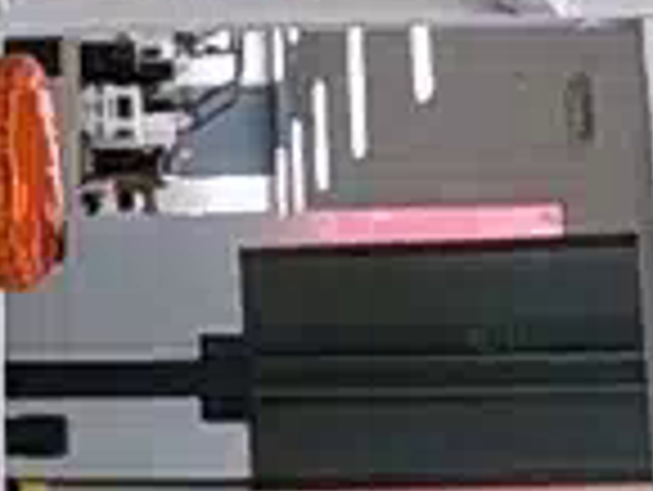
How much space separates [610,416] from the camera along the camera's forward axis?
143.0 centimetres

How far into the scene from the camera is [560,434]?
1.420 meters

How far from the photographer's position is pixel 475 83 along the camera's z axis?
5230 mm

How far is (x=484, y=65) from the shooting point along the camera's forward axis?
509.9 cm

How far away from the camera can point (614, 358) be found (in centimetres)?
142.1

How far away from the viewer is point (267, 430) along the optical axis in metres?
1.347

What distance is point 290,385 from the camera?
4.294 feet

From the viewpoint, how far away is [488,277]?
55.02 inches

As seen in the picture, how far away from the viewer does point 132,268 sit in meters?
1.997
